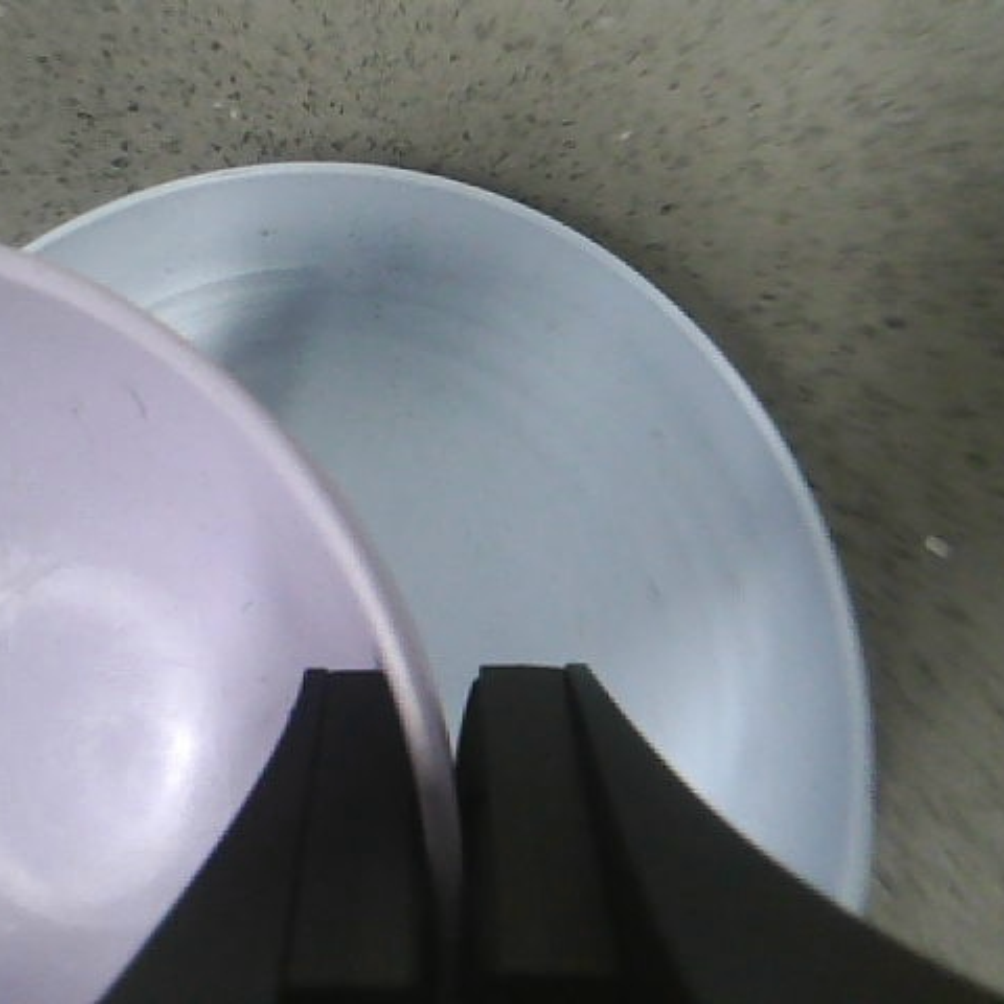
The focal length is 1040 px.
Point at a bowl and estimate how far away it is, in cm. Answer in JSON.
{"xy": [574, 490], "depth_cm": 22.0}
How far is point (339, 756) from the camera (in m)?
0.10
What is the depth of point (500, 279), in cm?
22.2
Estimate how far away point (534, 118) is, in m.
0.26
